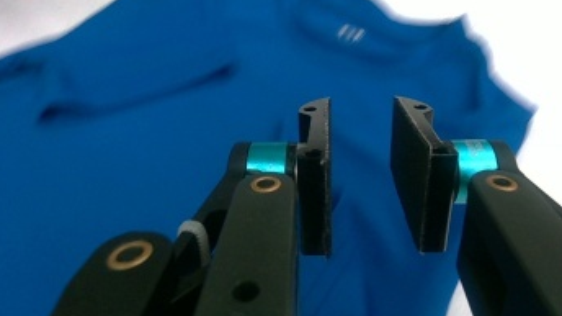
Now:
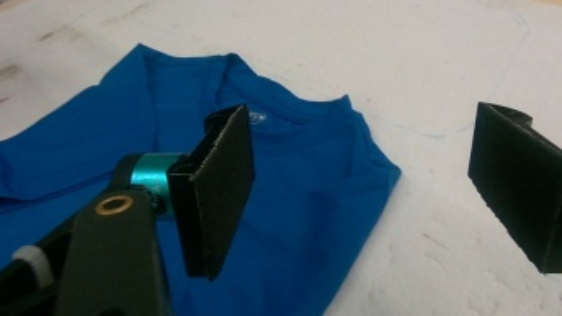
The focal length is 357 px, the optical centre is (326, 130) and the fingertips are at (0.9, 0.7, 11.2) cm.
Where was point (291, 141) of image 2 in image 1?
[396, 65]
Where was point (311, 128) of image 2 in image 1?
[418, 53]
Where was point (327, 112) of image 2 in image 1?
[437, 37]
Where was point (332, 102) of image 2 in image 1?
[441, 26]
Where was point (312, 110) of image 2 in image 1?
[417, 35]
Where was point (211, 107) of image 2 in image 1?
[294, 18]
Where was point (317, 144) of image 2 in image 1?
[429, 71]
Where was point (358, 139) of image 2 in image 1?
[482, 71]
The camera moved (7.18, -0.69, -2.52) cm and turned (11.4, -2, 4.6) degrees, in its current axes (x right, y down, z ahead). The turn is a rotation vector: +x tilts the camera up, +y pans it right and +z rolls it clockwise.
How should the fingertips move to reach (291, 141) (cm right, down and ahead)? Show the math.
In image 1: (396, 65)
Lens distortion: small
With the camera's turn undone = (396, 65) rotated by (-11.4, 2, -4.6) degrees = (405, 131)
Disparity in x = 405 − 291 = 114 px
Pixels from centre = 405 − 326 = 79 px
Depth = (focal length × move right − pixels from centre × move ahead) ÷ disparity = (357 × 7.18 − 79 × (-2.52)) ÷ 114 = (2563.26 − (-199.08)) ÷ 114 = 2762.34 ÷ 114 = 24.2 cm
Right of the camera = (x − centre x) × depth ÷ focal length = (291 − 326) × 24.2 ÷ 357 = -2.4 cm
Down from the camera = (y − centre y) × depth ÷ focal length = (141 − 130) × 24.2 ÷ 357 = 0.7 cm
From the fingertips = (right, down, depth) − fingertips = (-2.4, 0.7, 24.2) − (0.9, 0.7, 11.2) = (-3.3, 0.0, 13.0) cm
If I closed now, would that point be between the fingertips? no
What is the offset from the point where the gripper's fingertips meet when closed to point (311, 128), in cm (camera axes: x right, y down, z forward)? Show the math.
In image 1: (418, 53)
Lens distortion: small
With the camera's turn undone = (418, 53) rotated by (-11.4, 2, -4.6) degrees = (425, 117)
Disparity in x = 425 − 311 = 114 px
Pixels from centre = 425 − 326 = 99 px
Depth = (focal length × move right − pixels from centre × move ahead) ÷ disparity = (357 × 7.18 − 99 × (-2.52)) ÷ 114 = (2563.26 − (-249.48)) ÷ 114 = 2812.74 ÷ 114 = 24.7 cm
Right of the camera = (x − centre x) × depth ÷ focal length = (311 − 326) × 24.7 ÷ 357 = -1.0 cm
Down from the camera = (y − centre y) × depth ÷ focal length = (128 − 130) × 24.7 ÷ 357 = -0.1 cm
From the fingertips = (right, down, depth) − fingertips = (-1.0, -0.1, 24.7) − (0.9, 0.7, 11.2) = (-1.9, -0.8, 13.5) cm
If I closed now, would that point be between the fingertips? no
